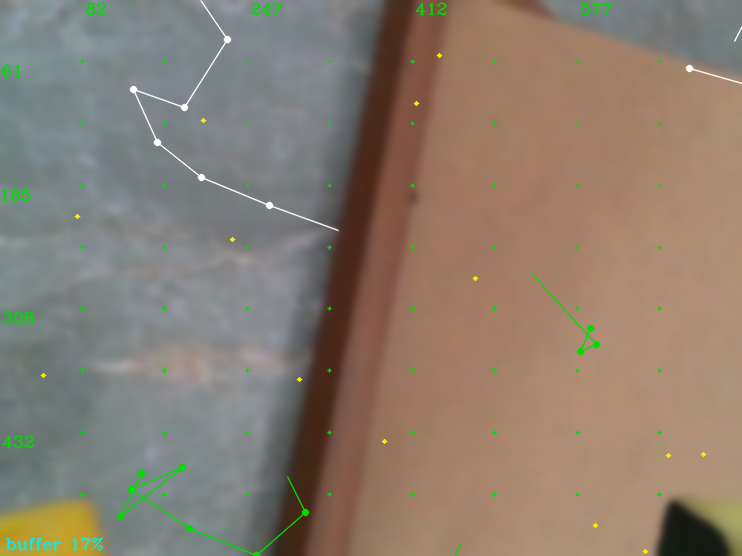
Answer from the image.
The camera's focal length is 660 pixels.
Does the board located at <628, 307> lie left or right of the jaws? Right
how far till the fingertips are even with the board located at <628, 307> About 13.3 centimetres
